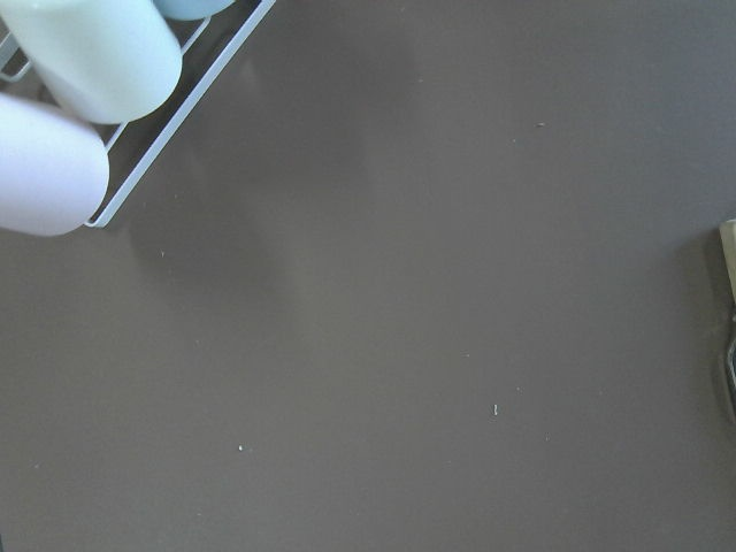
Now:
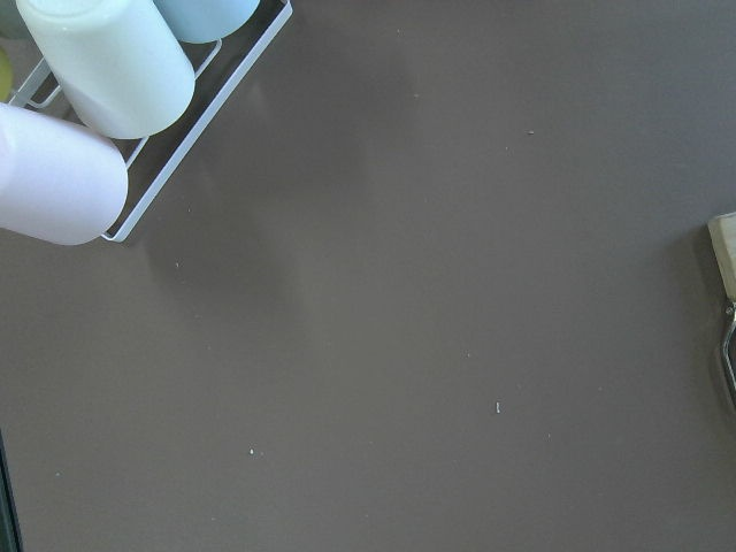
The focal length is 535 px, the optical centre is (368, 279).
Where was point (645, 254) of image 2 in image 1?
[653, 257]
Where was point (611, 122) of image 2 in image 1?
[625, 116]
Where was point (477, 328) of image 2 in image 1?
[476, 328]
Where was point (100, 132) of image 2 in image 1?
[77, 115]
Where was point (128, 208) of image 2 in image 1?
[110, 192]
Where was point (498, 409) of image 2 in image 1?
[496, 412]
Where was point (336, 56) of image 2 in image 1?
[335, 34]
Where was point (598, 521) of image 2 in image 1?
[590, 526]
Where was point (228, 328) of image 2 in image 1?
[215, 322]
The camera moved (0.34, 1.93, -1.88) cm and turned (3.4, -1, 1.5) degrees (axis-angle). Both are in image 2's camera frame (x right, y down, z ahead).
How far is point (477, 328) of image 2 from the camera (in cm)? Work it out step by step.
Same point in image 1: (476, 328)
Lens distortion: small
Corrected for the turn = (476, 328) rotated by (-3.4, 1, -1.5) degrees = (488, 357)
Parallax in y = 357 - 328 = 29 px
Pixels from centre = 357 - 279 = 78 px
Depth = (focal length × move down - pixels from centre × move ahead) / parallax = (535 × 1.93 - 78 × (-1.88)) / 29 = (1032.55 - (-146.64)) / 29 = 1179.19 / 29 = 40.7 cm
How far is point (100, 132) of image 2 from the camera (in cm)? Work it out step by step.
Same point in image 1: (77, 115)
Lens distortion: small
Corrected for the turn = (77, 115) rotated by (-3.4, 1, -1.5) degrees = (90, 158)
Parallax in y = 158 - 132 = 26 px
Pixels from centre = 158 - 279 = -121 px
Depth = (focal length × move down - pixels from centre × move ahead) / parallax = (535 × 1.93 - (-121) × (-1.88)) / 26 = (1032.55 - 227.48) / 26 = 805.07 / 26 = 31.0 cm
